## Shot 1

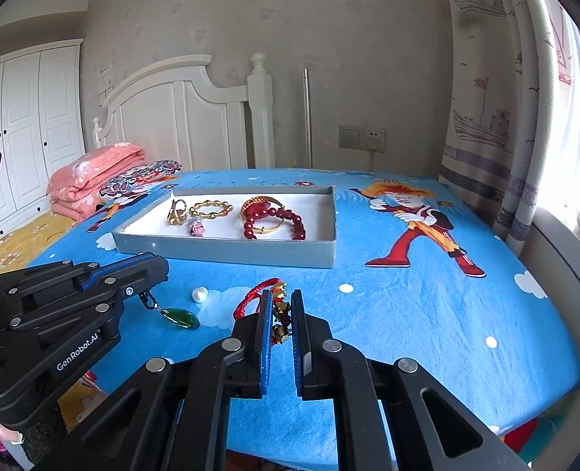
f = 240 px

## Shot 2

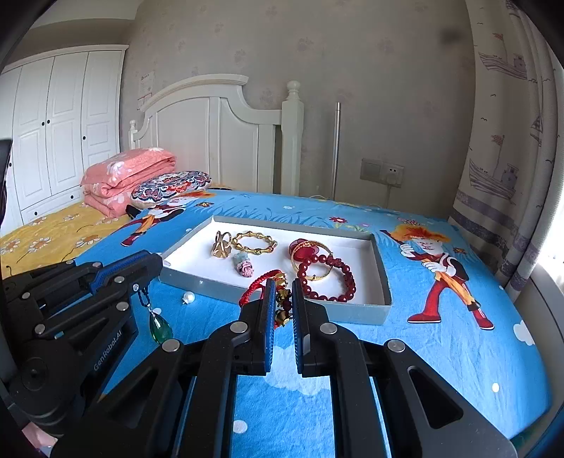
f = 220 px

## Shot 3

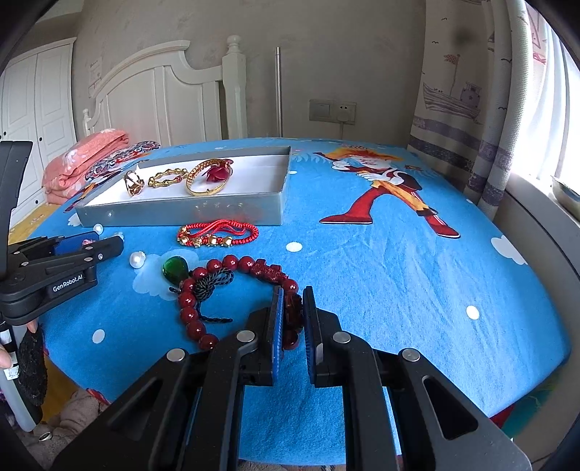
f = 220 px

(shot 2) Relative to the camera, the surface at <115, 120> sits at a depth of 146.2 cm.
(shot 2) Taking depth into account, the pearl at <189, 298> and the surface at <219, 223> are 18.7 cm apart.
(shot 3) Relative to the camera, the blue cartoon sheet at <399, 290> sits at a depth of 13.6 cm.
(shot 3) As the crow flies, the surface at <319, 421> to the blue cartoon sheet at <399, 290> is 9.8 cm.
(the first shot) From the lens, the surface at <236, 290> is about 21.8 cm away.
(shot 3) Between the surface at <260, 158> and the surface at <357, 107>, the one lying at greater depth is the surface at <357, 107>.
